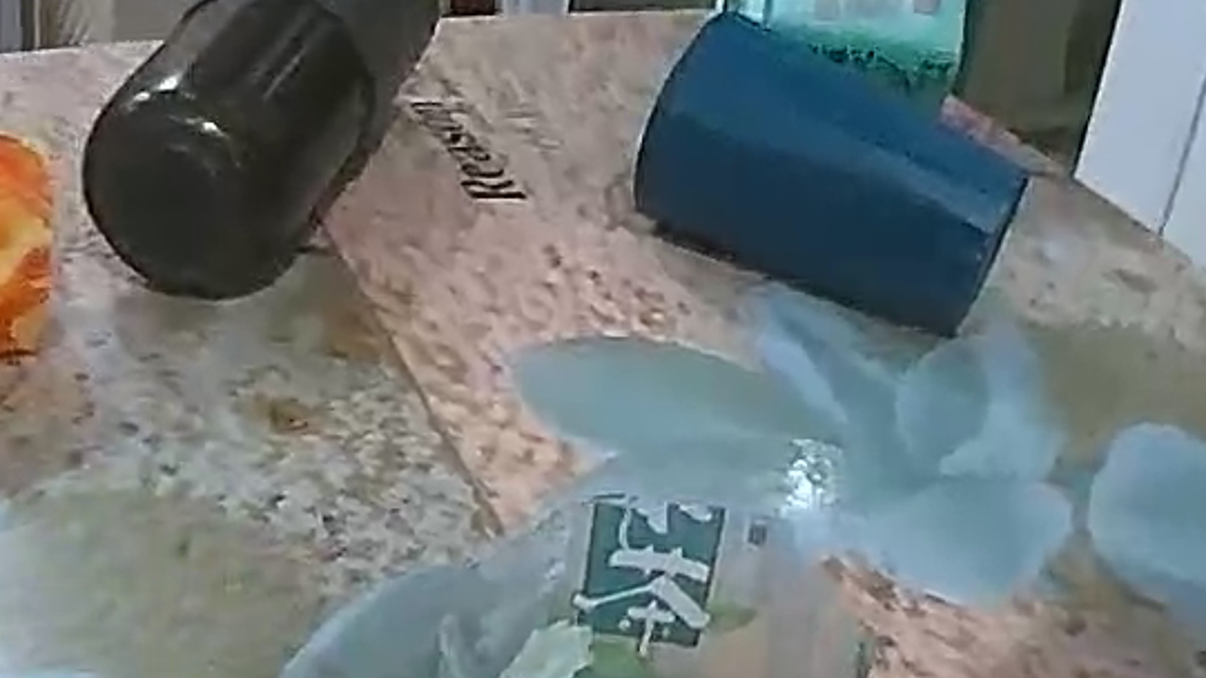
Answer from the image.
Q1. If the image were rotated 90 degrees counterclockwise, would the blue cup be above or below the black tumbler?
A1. above

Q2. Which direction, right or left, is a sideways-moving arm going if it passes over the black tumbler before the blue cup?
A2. right

